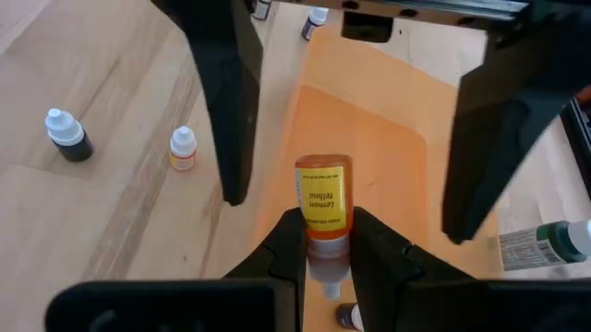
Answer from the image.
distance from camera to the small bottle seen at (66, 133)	7in
